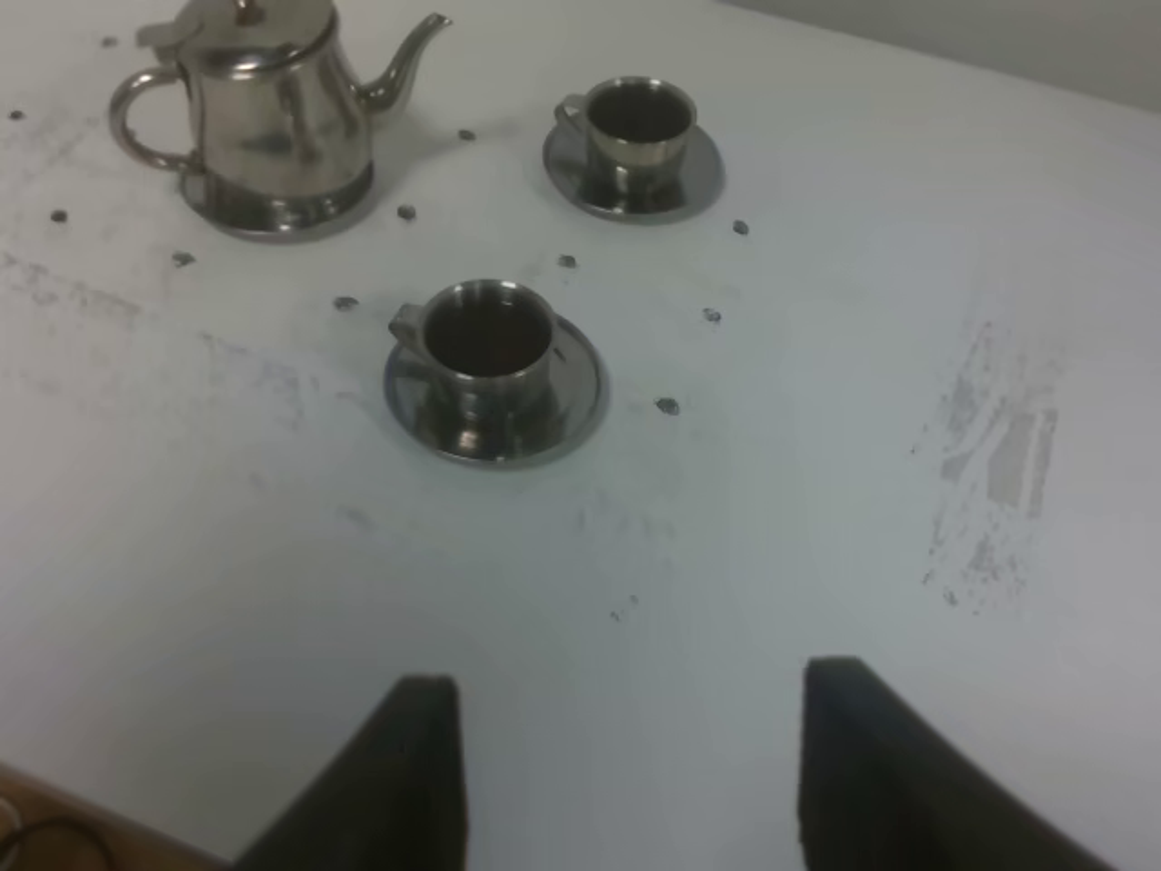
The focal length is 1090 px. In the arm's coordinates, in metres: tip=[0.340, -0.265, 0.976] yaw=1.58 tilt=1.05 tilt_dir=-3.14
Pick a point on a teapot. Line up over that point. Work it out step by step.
Teapot: pixel (274, 107)
Where the gripper would land: below the picture
Error right in the picture ≈ -0.138 m
Error up in the picture ≈ 0.373 m
Picture right, in the arm's axes = (cos(yaw), sin(yaw)) = (cos(1.58), sin(1.58)) = (-0.009, 1.000)
Picture up, in the arm's axes = (-sin(yaw), cos(yaw)) = (-1.000, -0.009)
Move = error right · picture right + error up · picture up = -0.138 · (-0.009, 1.000) + 0.373 · (-1.000, -0.009) = (-0.372, -0.141) m
Goal = tip + move = (0.340, -0.265) + (-0.372, -0.141) = (-0.032, -0.406) m
Distance to move = √((-0.372)² + (-0.141)²) = 0.398 m
Lined up before moving (within 0.02 m)? 0.398 ≥ 0.02, so no
